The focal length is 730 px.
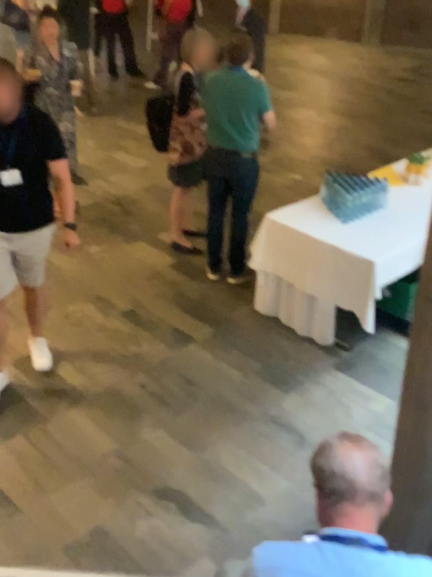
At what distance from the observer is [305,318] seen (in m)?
4.70

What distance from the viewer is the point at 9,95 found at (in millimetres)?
3706

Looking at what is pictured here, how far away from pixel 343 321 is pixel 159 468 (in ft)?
5.47

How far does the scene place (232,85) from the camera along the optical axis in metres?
4.72

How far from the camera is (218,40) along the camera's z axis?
188 inches

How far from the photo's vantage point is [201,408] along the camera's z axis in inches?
160

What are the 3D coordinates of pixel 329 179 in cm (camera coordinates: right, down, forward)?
(77, -74, 485)

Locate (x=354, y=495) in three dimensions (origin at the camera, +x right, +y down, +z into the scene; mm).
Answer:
(327, 488, 1769)

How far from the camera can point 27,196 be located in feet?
12.7

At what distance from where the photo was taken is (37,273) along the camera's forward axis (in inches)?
168

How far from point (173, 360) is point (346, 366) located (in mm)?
1057

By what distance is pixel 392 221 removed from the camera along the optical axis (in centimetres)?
466

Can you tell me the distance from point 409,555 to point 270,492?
1.05m

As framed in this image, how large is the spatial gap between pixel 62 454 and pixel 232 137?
2326 millimetres

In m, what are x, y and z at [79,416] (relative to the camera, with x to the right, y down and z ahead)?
(-0.73, 0.68, 3.97)

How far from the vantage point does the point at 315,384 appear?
4.31 metres
